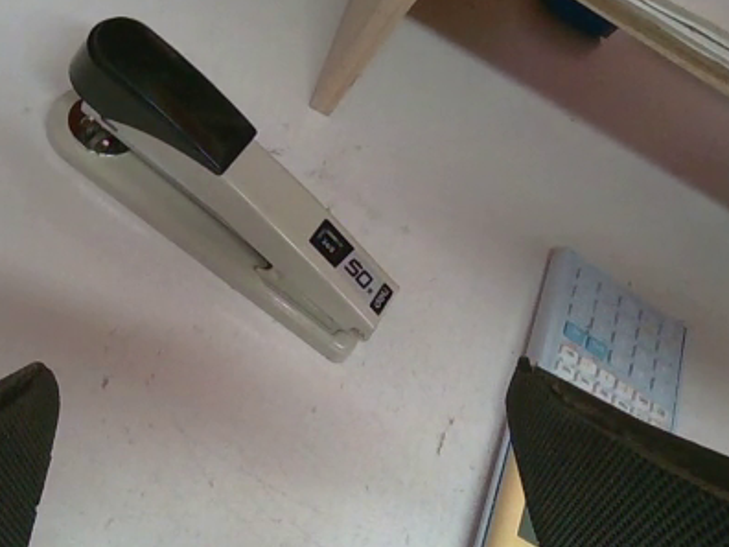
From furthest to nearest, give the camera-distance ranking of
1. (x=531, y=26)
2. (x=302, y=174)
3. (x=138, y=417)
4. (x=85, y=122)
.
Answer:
(x=531, y=26)
(x=302, y=174)
(x=85, y=122)
(x=138, y=417)

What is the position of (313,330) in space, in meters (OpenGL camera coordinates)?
(-0.020, -0.023, -0.285)

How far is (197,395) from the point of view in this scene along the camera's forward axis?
26.0 centimetres

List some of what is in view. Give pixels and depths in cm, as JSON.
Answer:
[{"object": "stapler", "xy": [225, 192], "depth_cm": 25.0}]

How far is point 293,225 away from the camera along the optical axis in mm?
258

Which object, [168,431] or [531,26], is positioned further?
[531,26]

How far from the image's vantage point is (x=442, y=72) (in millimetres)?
393

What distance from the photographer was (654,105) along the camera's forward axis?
0.47 metres

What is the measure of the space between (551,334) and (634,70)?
228 millimetres

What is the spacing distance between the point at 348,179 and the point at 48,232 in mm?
136

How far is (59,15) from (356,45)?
0.13m

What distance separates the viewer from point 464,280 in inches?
13.48

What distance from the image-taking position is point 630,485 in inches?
3.78

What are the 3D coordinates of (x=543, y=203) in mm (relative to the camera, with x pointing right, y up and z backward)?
(92, 36, -388)

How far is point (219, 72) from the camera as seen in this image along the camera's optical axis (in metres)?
0.32

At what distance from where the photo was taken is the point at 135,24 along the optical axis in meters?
0.24

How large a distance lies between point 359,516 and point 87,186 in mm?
163

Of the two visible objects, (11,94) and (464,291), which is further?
(464,291)
